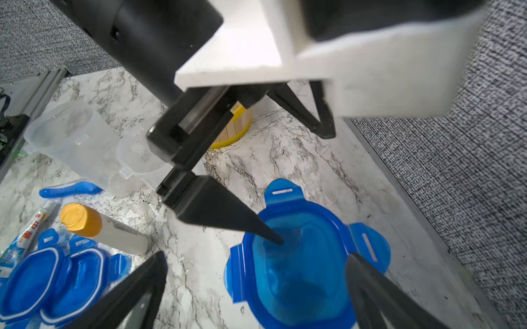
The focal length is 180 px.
Depth estimate for the orange cap, please.
Looks like 18.4 cm.
whats the distance gripper tips -> the blue brush handle at (85,187)
It measures 38.5 cm.
How far are you from the blue lid at (288,279)? Measure from the fingertips.
4.3 cm away.
Compute the lateral displacement of the orange cap from the center of the fingertips.
Just about 17.7 cm left.
